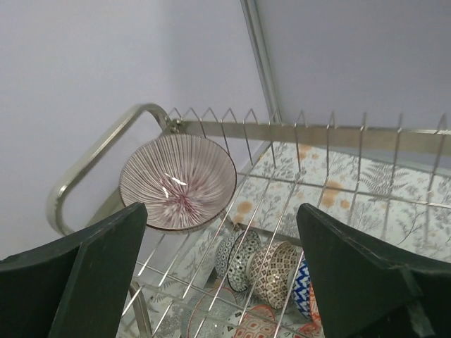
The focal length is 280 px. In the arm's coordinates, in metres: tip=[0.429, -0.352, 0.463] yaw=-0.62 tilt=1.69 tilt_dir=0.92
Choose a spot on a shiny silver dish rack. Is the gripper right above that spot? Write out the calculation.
Shiny silver dish rack: pixel (361, 140)
Spot straight below the gripper: below the image
Error right in the image ≈ 0.121 m
Error up in the image ≈ 0.127 m
Image right, in the arm's axes = (cos(yaw), sin(yaw)) = (cos(-0.62), sin(-0.62)) = (0.814, -0.581)
Image up, in the arm's axes = (-sin(yaw), cos(yaw)) = (0.581, 0.814)
Move = error right · image right + error up · image up = 0.121 · (0.814, -0.581) + 0.127 · (0.581, 0.814) = (0.172, 0.033) m
Target = tip + move = (0.429, -0.352) + (0.172, 0.033) = (0.601, -0.319) m
Distance to move = √(0.172² + 0.033²) = 0.175 m
Lined up (within 0.02 m)? 0.175 ≥ 0.02, so no
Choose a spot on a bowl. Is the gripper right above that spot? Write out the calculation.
Bowl: pixel (180, 174)
Spot straight below the gripper: below the image
Error right in the image ≈ -0.075 m
Error up in the image ≈ 0.132 m
Image right, in the arm's axes = (cos(yaw), sin(yaw)) = (cos(-0.62), sin(-0.62)) = (0.814, -0.581)
Image up, in the arm's axes = (-sin(yaw), cos(yaw)) = (0.581, 0.814)
Move = error right · image right + error up · image up = -0.075 · (0.814, -0.581) + 0.132 · (0.581, 0.814) = (0.016, 0.151) m
Target = tip + move = (0.429, -0.352) + (0.016, 0.151) = (0.445, -0.201) m
Distance to move = √(0.016² + 0.151²) = 0.152 m
Lined up (within 0.02 m)? 0.152 ≥ 0.02, so no
